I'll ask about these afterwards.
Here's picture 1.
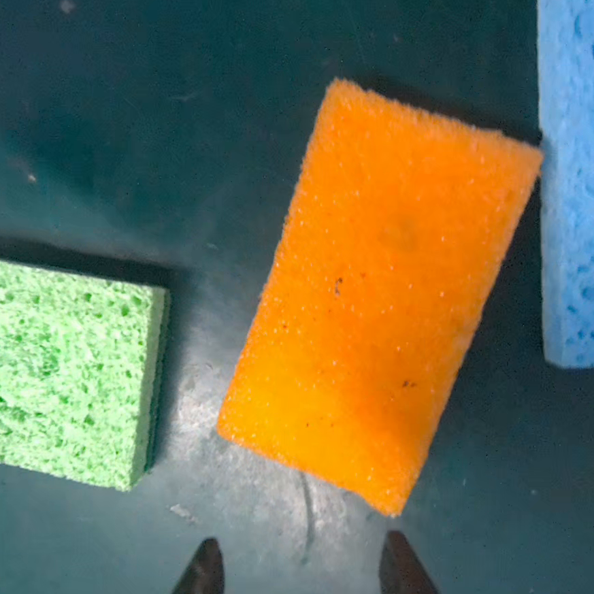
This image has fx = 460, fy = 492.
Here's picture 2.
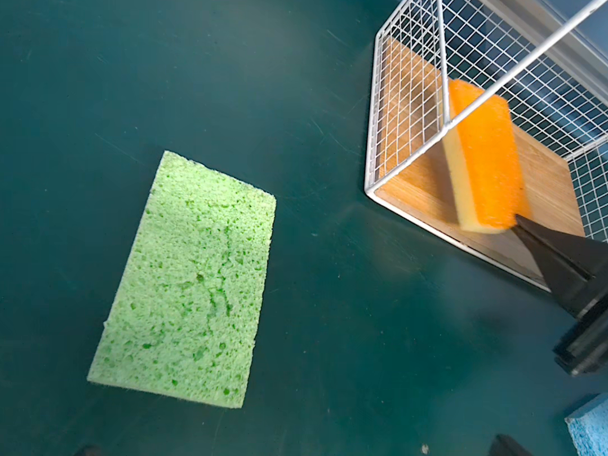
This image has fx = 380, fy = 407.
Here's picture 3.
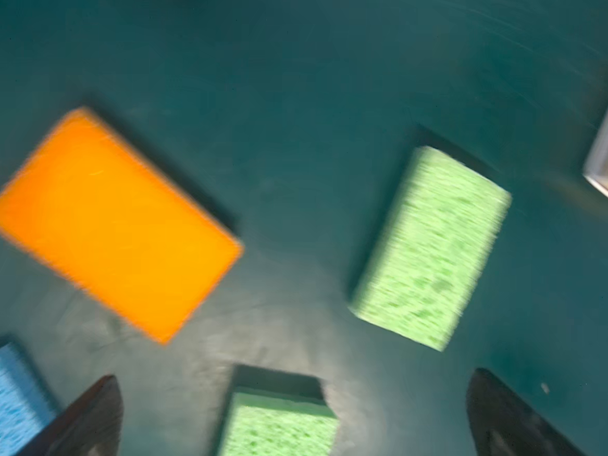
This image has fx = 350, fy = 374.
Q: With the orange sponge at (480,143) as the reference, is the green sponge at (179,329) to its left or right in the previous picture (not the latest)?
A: left
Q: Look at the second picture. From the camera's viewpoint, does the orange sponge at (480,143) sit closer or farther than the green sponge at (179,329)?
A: farther
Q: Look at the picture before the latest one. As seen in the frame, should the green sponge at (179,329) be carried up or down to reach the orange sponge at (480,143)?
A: up
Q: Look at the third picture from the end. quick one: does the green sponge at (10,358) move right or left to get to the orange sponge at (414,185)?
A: right
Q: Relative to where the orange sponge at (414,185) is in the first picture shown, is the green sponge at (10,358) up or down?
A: down
